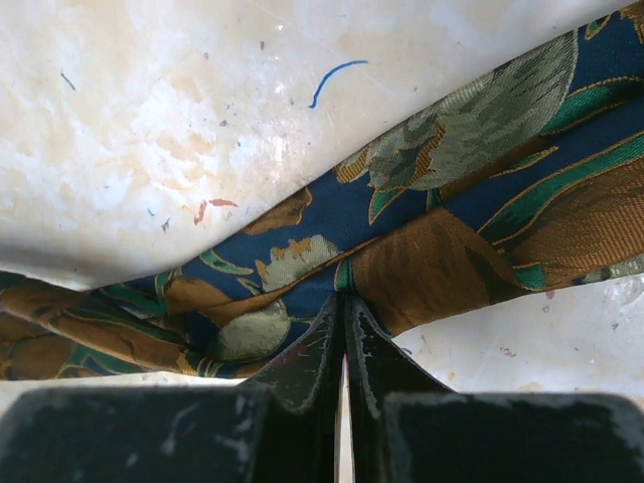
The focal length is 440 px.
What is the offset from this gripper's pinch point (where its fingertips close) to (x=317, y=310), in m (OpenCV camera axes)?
(-0.010, 0.003, 0.006)

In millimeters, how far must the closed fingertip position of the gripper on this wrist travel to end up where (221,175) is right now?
62

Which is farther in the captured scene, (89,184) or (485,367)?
(89,184)

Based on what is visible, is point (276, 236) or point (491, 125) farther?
point (276, 236)

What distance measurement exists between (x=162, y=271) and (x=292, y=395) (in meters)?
0.133

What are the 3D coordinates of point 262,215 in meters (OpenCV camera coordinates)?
(-0.020, -0.009, 0.154)

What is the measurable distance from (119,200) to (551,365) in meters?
0.171

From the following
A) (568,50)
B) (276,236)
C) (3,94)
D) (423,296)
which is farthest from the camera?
(3,94)

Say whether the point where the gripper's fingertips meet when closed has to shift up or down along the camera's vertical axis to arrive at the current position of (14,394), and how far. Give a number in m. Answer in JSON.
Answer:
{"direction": "down", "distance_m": 0.077}

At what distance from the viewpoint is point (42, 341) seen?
23.3 cm

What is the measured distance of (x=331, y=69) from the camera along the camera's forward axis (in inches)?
4.87

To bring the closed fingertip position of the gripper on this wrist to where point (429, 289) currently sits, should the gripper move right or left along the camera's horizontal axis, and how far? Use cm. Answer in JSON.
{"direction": "right", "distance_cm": 2.4}

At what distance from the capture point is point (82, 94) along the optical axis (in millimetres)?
166

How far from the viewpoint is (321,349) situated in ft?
0.311

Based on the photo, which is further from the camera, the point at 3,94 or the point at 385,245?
the point at 3,94

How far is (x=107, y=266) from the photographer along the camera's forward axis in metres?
0.201

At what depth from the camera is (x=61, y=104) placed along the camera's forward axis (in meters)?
0.172

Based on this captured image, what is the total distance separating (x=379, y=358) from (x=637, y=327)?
82mm

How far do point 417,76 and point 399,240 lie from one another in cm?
4.7

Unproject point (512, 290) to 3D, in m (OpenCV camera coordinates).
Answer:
(0.055, 0.014, 0.120)

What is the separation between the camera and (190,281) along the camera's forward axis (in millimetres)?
179

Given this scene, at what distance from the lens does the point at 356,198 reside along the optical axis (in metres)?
0.135

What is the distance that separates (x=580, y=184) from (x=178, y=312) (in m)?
0.158

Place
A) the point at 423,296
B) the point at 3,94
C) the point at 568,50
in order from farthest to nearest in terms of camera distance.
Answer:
the point at 3,94 → the point at 423,296 → the point at 568,50

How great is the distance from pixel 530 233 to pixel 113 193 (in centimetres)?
15.6

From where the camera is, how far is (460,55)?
0.355 ft

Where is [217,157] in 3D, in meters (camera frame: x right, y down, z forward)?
(-0.035, -0.029, 0.152)
